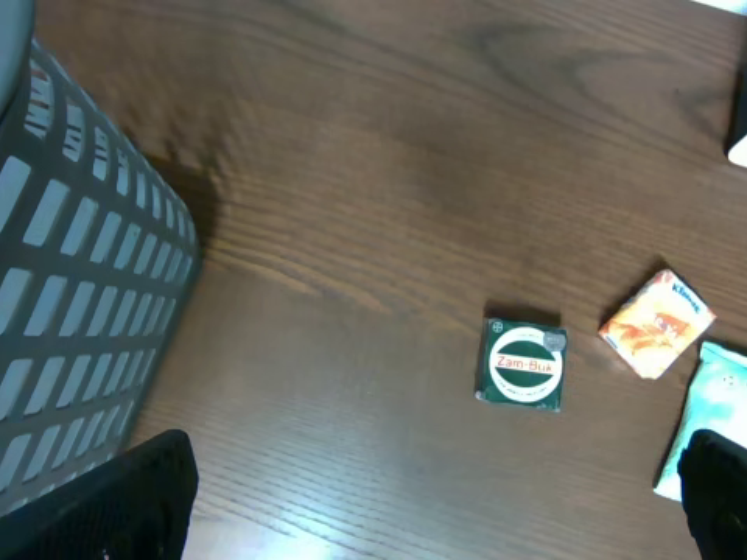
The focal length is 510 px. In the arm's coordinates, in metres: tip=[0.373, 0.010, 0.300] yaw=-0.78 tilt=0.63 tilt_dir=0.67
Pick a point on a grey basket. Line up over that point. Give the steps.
Grey basket: pixel (64, 241)
Spot straight below the gripper: (396, 389)
Offset right in the image ~ -0.142 m
Offset up in the image ~ 0.067 m
Image right, in the arm's axes = (cos(yaw), sin(yaw)) = (cos(-0.78), sin(-0.78)) = (0.711, -0.703)
Image up, in the arm's axes = (-sin(yaw), cos(yaw)) = (0.703, 0.711)
Move = offset right * image right + offset up * image up = -0.142 * (0.711, -0.703) + 0.067 * (0.703, 0.711) = (-0.054, 0.147) m
New position = tip + move = (0.373, 0.010) + (-0.054, 0.147) = (0.319, 0.157) m
Length of the move = sqrt((-0.054)**2 + 0.147**2) = 0.157 m
Lined up to begin with (within 0.02 m)? 0.157 >= 0.02, so no
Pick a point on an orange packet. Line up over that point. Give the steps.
Orange packet: pixel (663, 319)
Spot straight below the gripper: (396, 389)
Offset right in the image ~ 0.205 m
Offset up in the image ~ 0.055 m
Image right, in the arm's axes = (cos(yaw), sin(yaw)) = (cos(-0.78), sin(-0.78)) = (0.711, -0.703)
Image up, in the arm's axes = (-sin(yaw), cos(yaw)) = (0.703, 0.711)
Move = offset right * image right + offset up * image up = 0.205 * (0.711, -0.703) + 0.055 * (0.703, 0.711) = (0.184, -0.105) m
New position = tip + move = (0.373, 0.010) + (0.184, -0.105) = (0.557, -0.095) m
Length of the move = sqrt(0.184**2 + (-0.105)**2) = 0.212 m
Lined up to begin with (within 0.02 m)? 0.212 >= 0.02, so no
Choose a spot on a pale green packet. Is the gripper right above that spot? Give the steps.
Pale green packet: pixel (743, 391)
Spot straight below the gripper: (396, 389)
Offset right in the image ~ 0.267 m
Offset up in the image ~ 0.000 m
Image right, in the arm's axes = (cos(yaw), sin(yaw)) = (cos(-0.78), sin(-0.78)) = (0.711, -0.703)
Image up, in the arm's axes = (-sin(yaw), cos(yaw)) = (0.703, 0.711)
Move = offset right * image right + offset up * image up = 0.267 * (0.711, -0.703) + 0.000 * (0.703, 0.711) = (0.190, -0.188) m
New position = tip + move = (0.373, 0.010) + (0.190, -0.188) = (0.563, -0.178) m
Length of the move = sqrt(0.190**2 + (-0.188)**2) = 0.267 m
Lined up (within 0.02 m)? 0.267 >= 0.02, so no
